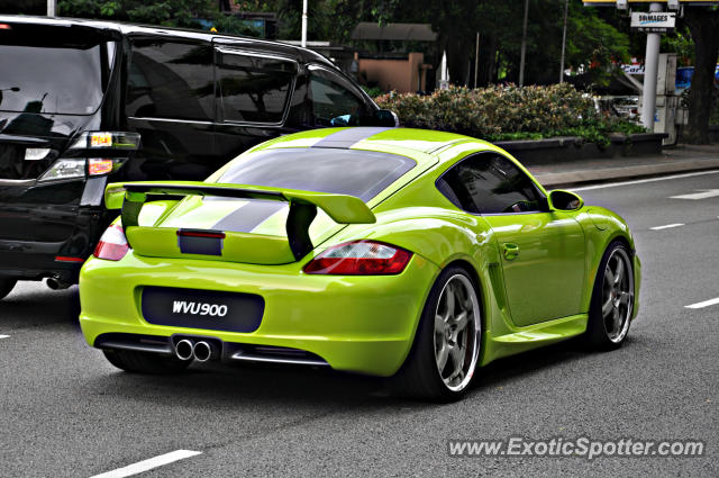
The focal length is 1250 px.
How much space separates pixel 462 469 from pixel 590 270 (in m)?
2.81

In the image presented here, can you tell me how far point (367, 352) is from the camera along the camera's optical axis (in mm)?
5746

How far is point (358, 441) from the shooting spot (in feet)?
18.0

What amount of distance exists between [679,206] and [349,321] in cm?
1525

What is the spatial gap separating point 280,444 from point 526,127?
22.5m

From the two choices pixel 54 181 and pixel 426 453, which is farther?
pixel 54 181

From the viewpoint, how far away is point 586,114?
29.8 m

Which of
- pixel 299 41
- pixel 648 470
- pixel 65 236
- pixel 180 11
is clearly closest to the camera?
pixel 648 470

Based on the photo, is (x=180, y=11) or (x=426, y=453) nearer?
(x=426, y=453)

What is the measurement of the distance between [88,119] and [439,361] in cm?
339

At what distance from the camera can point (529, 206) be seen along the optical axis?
731cm

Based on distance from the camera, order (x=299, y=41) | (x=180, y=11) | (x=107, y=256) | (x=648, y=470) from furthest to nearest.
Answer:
(x=299, y=41) > (x=180, y=11) > (x=107, y=256) > (x=648, y=470)

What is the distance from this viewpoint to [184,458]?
5141 mm

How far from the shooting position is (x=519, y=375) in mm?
7098

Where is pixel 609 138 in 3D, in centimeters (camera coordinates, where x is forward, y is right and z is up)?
(2880, 576, 231)

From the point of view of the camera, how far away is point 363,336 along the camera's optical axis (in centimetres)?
571

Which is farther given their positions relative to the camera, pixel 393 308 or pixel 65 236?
pixel 65 236

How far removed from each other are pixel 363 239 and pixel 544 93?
23.1 m

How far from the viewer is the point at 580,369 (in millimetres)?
7293

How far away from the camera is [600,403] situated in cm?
638

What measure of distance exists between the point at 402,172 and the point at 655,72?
2925 centimetres

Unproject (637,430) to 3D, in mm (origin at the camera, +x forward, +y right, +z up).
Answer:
(5809, 1293, -888)

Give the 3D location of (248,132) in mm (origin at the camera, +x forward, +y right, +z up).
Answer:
(9812, -869, 838)
